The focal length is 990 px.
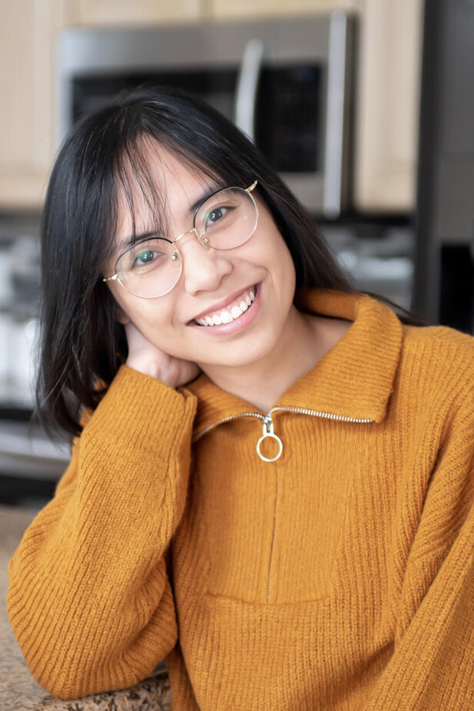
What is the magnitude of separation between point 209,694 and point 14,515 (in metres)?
0.71

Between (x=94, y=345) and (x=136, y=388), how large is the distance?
107 millimetres

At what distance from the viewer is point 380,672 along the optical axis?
39.1 inches

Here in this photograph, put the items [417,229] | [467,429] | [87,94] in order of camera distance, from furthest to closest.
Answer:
[87,94] → [417,229] → [467,429]

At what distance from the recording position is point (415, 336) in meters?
1.09

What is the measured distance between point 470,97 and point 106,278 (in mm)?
1346

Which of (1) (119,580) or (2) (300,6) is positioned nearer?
(1) (119,580)

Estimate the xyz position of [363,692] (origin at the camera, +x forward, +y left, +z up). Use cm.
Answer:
(99, -13, -34)

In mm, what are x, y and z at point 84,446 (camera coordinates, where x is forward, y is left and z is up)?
(1073, 166, -99)

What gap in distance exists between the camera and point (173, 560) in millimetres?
1100

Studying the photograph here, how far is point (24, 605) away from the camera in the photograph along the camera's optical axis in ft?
3.31

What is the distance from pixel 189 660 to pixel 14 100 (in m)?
2.54

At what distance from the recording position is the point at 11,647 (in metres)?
1.07

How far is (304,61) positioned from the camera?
2.61 meters

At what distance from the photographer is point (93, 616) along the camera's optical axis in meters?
0.99

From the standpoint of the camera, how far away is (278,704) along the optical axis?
995mm

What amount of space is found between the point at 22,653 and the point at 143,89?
648 mm

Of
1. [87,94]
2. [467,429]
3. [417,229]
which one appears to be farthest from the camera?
[87,94]

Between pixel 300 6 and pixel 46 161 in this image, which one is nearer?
pixel 300 6

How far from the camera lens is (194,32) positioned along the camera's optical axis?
276cm

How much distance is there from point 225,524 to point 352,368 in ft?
0.74

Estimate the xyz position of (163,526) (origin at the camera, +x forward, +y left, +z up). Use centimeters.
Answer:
(104, 8, -18)

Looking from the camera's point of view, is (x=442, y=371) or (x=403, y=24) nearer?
(x=442, y=371)
